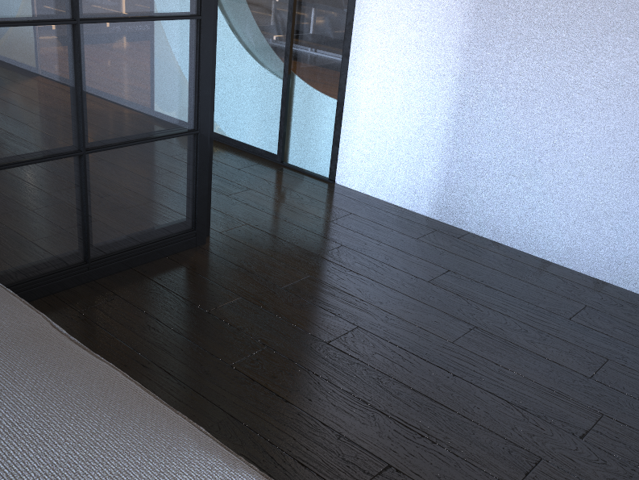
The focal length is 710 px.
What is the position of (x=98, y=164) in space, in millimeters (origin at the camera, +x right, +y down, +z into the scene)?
(-688, -233, 2218)

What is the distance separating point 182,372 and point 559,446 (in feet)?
3.26

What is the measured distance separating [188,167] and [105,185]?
342 millimetres

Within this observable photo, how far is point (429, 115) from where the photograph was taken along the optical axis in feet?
10.0

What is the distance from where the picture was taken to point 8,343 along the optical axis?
1.29 metres

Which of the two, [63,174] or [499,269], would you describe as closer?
[63,174]

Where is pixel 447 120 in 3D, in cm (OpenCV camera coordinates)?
(53, -49, 300)

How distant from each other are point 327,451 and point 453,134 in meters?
1.70

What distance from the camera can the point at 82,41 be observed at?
2.04 meters

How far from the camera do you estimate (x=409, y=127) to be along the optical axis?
3.13 meters

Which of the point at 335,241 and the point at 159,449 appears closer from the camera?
the point at 159,449

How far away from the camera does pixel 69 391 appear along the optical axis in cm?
118

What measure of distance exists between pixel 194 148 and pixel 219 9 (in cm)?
145

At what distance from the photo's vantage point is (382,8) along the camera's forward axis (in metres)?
3.07

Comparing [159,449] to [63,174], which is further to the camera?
[63,174]

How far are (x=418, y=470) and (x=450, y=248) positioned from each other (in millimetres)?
1351

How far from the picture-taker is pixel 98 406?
116 centimetres

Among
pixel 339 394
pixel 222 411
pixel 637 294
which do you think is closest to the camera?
pixel 222 411

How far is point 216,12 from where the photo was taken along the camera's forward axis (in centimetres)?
243

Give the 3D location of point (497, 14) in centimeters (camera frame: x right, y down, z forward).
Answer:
(67, -85, 275)

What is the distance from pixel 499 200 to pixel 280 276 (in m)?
1.01

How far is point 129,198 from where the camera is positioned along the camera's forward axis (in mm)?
2352

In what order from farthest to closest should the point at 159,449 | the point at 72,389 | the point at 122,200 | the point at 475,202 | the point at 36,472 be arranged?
the point at 475,202 → the point at 122,200 → the point at 72,389 → the point at 159,449 → the point at 36,472
